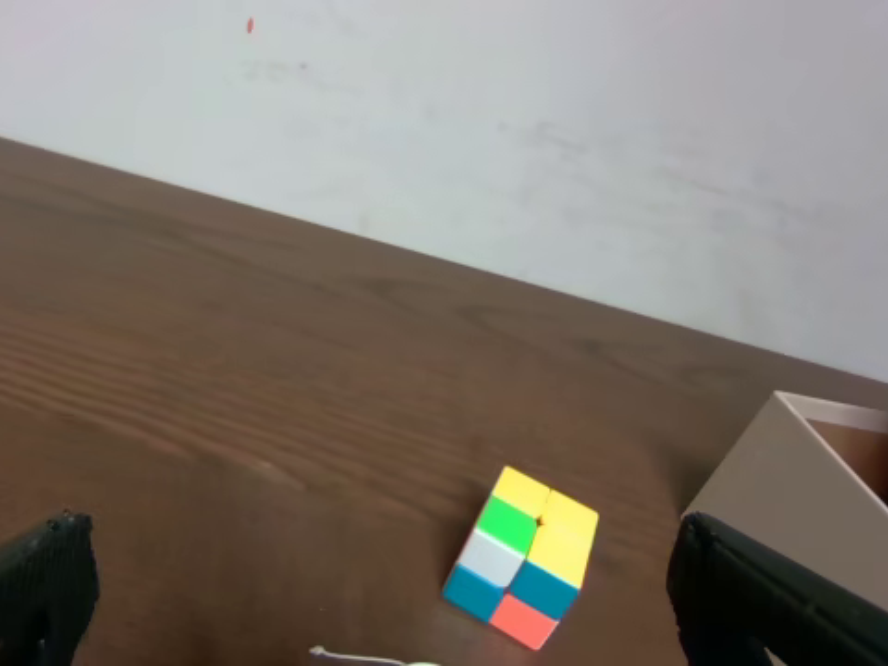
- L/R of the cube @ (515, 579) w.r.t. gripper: right
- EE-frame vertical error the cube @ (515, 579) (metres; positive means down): 0.138
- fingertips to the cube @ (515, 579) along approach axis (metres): 0.116
